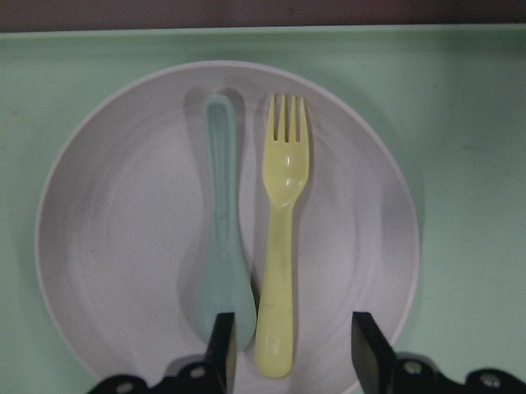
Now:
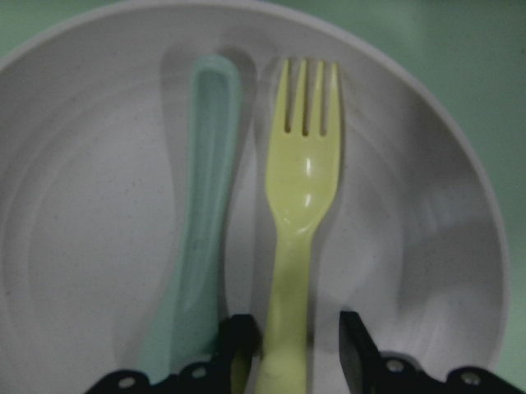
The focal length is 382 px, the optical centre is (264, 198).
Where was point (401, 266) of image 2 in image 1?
[355, 229]
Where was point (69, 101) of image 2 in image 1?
[137, 124]
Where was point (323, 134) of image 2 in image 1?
[298, 140]
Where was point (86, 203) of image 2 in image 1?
[145, 190]
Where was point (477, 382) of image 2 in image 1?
on the gripper
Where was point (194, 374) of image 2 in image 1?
on the gripper
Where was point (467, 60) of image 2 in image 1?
[391, 91]
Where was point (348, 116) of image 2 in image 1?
[313, 129]
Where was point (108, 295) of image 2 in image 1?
[158, 252]
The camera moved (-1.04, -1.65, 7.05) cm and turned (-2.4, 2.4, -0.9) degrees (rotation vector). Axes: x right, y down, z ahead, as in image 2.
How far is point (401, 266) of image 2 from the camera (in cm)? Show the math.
Same point in image 1: (355, 229)
Lens distortion: small
With the camera's turn undone = (355, 229) rotated by (2.4, -2.4, 0.9) degrees = (338, 214)
Shift in x = 338 - 401 = -63 px
Pixels from centre = 338 - 264 = 74 px
Depth = (focal length × move right - pixels from centre × move ahead) / shift = (382 × (-1.04) - 74 × 7.05) / (-63) = (-397.28 - 521.7) / (-63) = -918.98 / (-63) = 14.6 cm
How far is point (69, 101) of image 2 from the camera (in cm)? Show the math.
Same point in image 1: (137, 124)
Lens distortion: small
With the camera's turn undone = (137, 124) rotated by (2.4, -2.4, 0.9) degrees = (119, 104)
Shift in x = 119 - 69 = 50 px
Pixels from centre = 119 - 264 = -145 px
Depth = (focal length × move right - pixels from centre × move ahead) / shift = (382 × (-1.04) - (-145) × 7.05) / 50 = (-397.28 - (-1022.25)) / 50 = 624.97 / 50 = 12.5 cm
